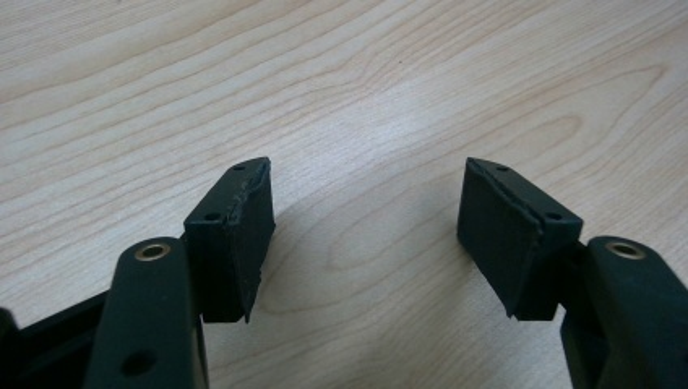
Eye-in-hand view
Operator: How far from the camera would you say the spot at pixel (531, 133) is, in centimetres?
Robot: 12.5 centimetres.
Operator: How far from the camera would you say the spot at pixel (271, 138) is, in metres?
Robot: 0.122 metres.
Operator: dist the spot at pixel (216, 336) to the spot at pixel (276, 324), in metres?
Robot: 0.016 metres.
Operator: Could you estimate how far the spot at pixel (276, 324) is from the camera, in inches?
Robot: 3.7 inches.
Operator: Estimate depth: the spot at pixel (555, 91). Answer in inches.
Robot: 5.3 inches.
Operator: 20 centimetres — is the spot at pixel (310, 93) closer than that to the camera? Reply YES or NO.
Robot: YES.
